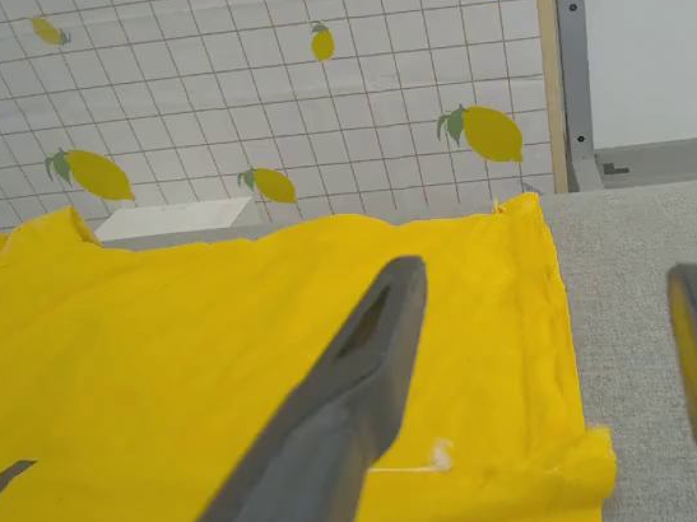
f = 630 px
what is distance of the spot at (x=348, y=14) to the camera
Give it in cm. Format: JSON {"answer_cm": 83.1}
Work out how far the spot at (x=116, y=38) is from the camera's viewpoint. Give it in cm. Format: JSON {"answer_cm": 92.9}
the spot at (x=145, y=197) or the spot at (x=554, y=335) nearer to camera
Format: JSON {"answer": "spot at (x=554, y=335)"}
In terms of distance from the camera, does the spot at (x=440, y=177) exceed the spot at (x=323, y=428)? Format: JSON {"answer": true}
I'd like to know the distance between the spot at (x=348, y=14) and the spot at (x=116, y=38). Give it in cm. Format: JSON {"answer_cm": 31.8}
